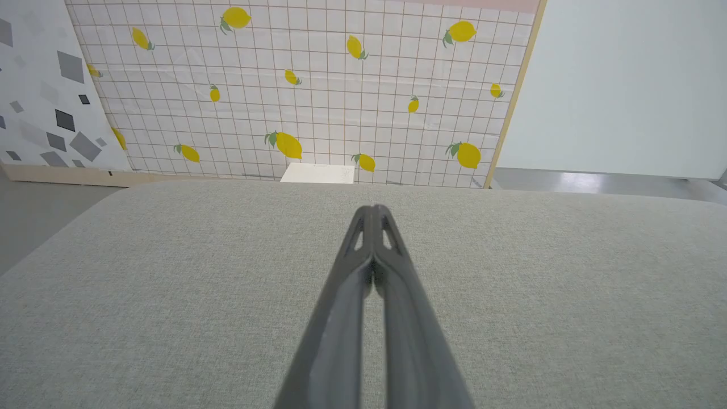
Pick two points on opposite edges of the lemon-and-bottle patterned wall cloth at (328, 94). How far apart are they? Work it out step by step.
True span: about 126.8 cm
Endpoints: (99, 94), (512, 94)
Span in the image = 512 - 99 = 413 px
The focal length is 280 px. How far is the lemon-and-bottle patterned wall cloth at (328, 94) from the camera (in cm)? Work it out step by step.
Depth = focal length * true span / span in the image = 280 * 126.8 / 413 = 86.0 cm
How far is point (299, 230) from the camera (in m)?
0.330
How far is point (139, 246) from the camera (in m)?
0.307
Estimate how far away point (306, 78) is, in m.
0.812
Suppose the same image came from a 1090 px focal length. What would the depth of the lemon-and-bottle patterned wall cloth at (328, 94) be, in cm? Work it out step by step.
Depth = focal length * true span / span in the image = 1090 * 126.8 / 413 = 334.7 cm
